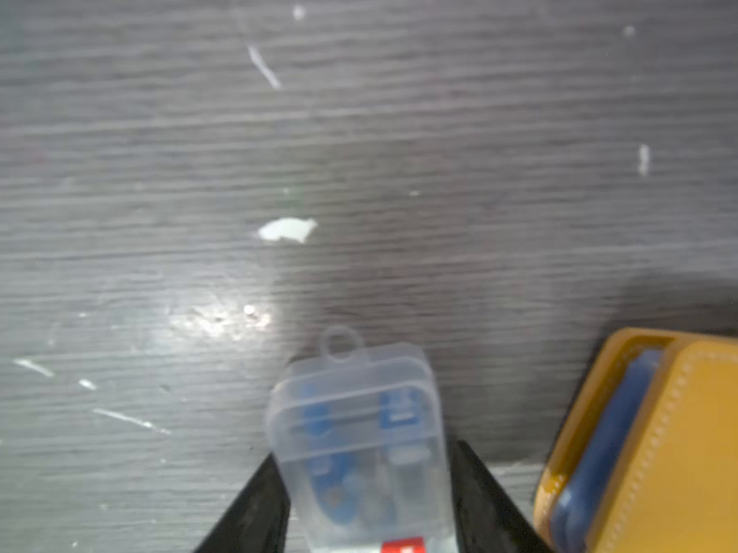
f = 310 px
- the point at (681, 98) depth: 59 mm
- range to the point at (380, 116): 61 mm
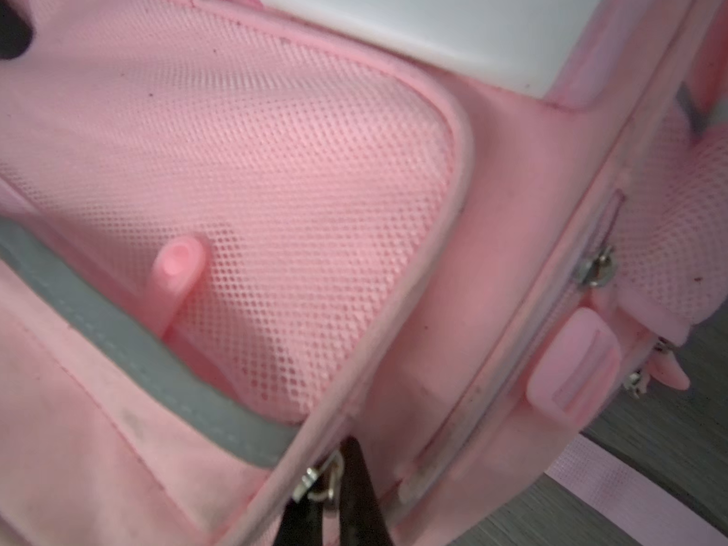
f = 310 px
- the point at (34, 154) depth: 100 mm
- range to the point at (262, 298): 72 mm
